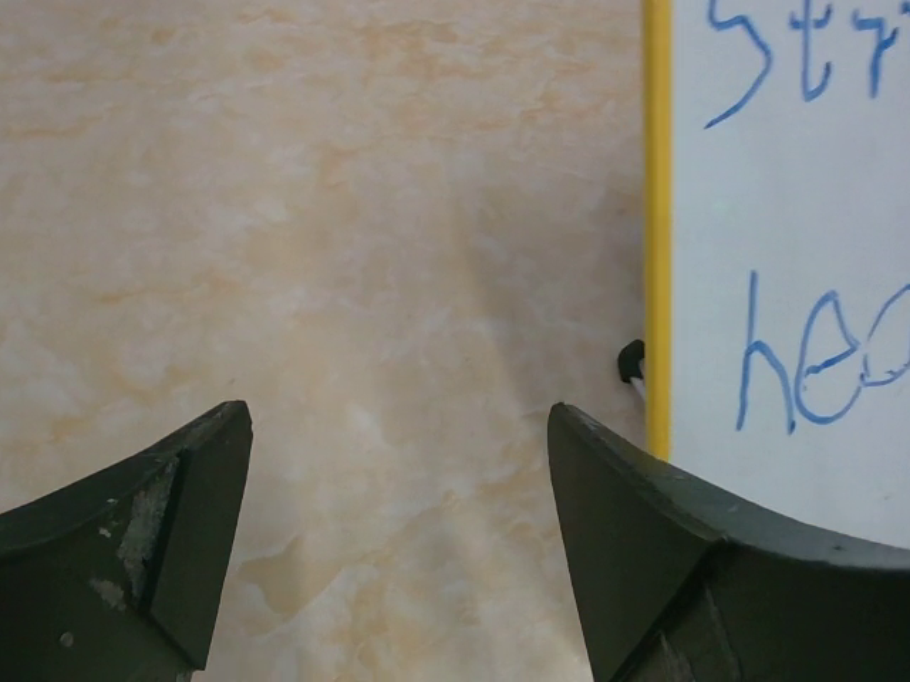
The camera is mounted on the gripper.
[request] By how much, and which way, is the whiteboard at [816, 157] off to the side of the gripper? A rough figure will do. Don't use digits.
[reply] Right five inches
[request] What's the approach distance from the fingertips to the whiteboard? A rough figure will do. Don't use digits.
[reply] Three inches
